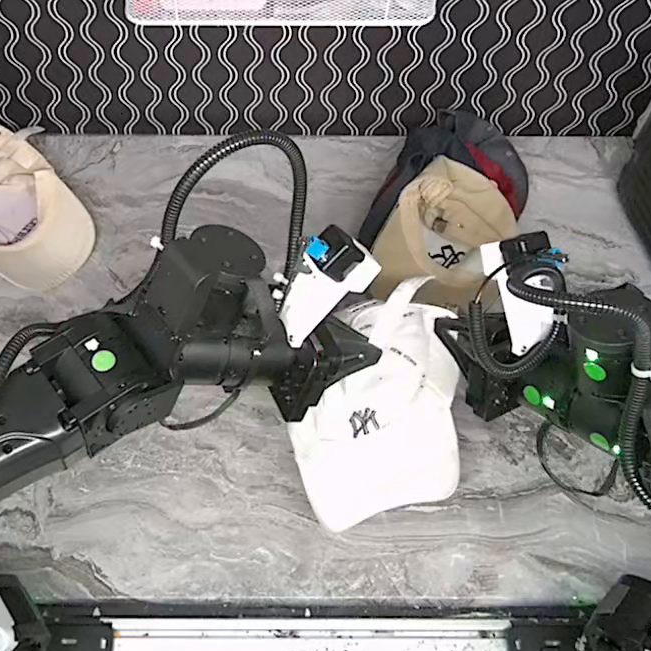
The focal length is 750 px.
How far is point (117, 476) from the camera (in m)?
0.887
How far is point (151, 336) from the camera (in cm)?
52.4
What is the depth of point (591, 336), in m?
0.488
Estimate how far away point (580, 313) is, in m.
0.505
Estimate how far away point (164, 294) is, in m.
0.509
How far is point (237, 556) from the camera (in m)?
0.829
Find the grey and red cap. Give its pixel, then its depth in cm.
(476, 143), 116.6 cm
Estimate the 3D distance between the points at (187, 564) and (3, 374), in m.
0.462
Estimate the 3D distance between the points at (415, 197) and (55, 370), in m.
0.632
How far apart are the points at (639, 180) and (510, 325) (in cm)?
61.9
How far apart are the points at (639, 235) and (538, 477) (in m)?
0.416
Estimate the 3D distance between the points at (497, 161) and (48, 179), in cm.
67.7
